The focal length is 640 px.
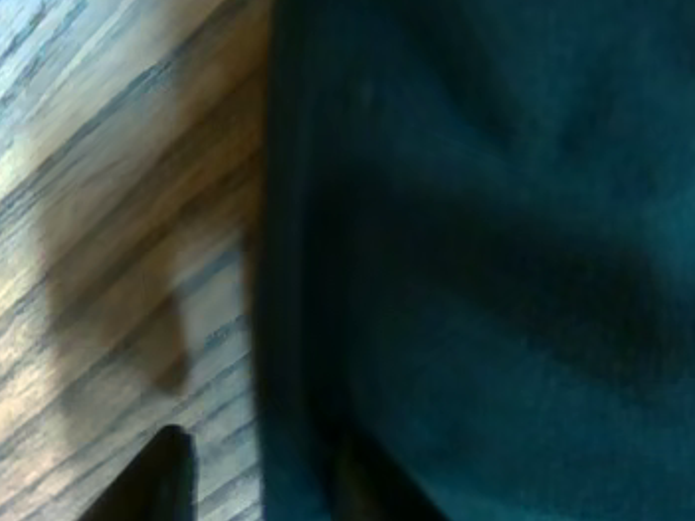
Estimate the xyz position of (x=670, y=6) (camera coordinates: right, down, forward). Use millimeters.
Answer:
(38, -30, 80)

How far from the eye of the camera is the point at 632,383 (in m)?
0.10

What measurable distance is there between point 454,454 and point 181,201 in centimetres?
5.7

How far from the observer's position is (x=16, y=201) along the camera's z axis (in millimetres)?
88

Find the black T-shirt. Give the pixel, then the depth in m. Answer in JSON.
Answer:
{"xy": [585, 169], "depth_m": 0.088}

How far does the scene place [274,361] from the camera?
10.0 cm

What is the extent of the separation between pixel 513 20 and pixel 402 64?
0.54 inches

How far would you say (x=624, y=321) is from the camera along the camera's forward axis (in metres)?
0.10

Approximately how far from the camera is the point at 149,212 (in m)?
0.09

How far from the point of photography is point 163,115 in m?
0.09

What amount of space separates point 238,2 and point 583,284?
6.1cm

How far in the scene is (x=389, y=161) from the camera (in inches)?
3.41

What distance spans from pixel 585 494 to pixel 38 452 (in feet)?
0.30

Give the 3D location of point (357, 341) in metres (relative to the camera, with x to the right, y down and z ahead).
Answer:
(0.001, 0.012, 0.097)

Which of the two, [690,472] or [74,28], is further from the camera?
[690,472]

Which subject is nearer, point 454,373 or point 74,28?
point 74,28

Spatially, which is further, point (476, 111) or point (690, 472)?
point (690, 472)

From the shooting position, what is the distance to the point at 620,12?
80 millimetres
